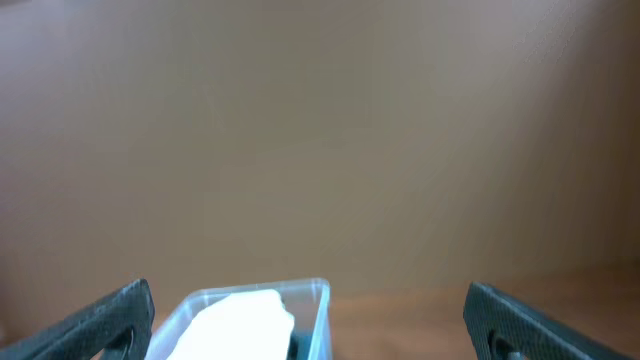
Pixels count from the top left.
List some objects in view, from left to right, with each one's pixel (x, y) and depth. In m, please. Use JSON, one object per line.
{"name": "white cloth", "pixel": [251, 325], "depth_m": 0.490}
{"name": "clear plastic bin", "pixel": [308, 300], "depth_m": 0.566}

